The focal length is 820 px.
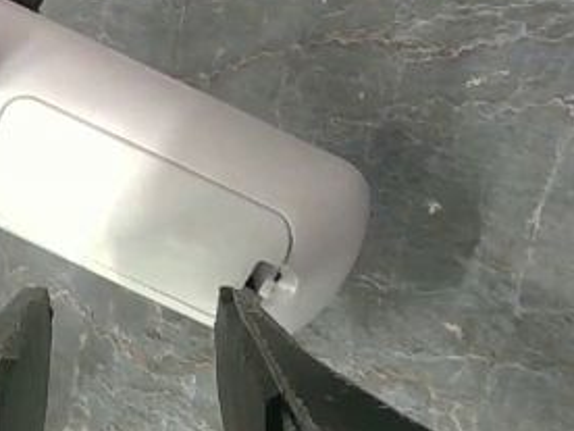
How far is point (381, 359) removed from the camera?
7.44 inches

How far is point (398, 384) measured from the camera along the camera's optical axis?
18.5cm

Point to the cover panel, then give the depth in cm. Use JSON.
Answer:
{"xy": [105, 175], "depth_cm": 15.0}

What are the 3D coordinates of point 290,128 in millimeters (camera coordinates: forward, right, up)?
(214, 0, 23)

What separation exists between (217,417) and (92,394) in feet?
0.209

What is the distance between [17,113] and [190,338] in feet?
0.355

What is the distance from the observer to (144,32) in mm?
262

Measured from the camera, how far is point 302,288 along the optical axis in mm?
161

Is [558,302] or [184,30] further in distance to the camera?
[184,30]

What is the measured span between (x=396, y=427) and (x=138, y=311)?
0.575ft

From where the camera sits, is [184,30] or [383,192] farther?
[184,30]

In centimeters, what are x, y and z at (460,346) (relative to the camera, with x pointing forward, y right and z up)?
(17.6, 3.5, -2.7)

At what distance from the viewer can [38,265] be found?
30.0 cm

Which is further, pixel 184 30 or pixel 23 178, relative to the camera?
pixel 184 30

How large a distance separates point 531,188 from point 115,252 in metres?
0.082

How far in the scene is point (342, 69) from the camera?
0.204 meters

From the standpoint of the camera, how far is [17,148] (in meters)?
0.147

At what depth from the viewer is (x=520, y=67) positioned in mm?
171
